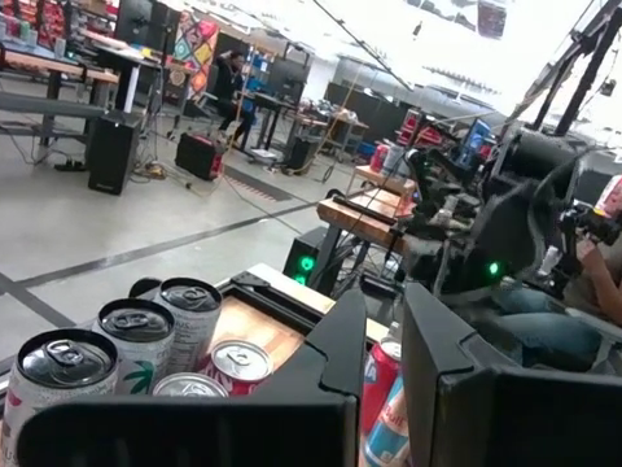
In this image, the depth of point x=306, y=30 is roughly 5.168m.
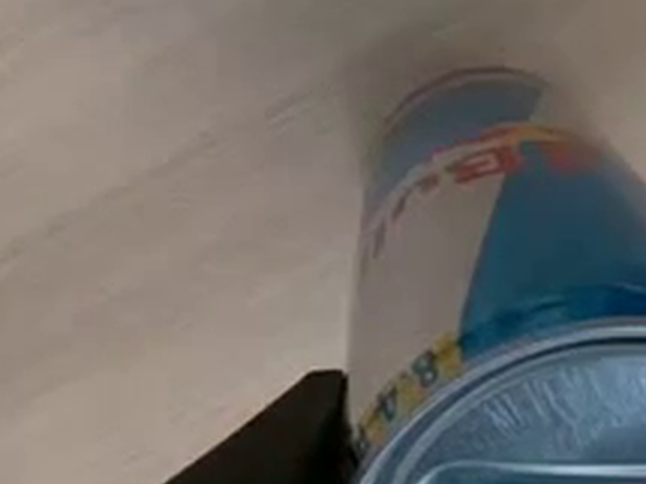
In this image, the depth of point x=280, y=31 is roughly 0.208m.
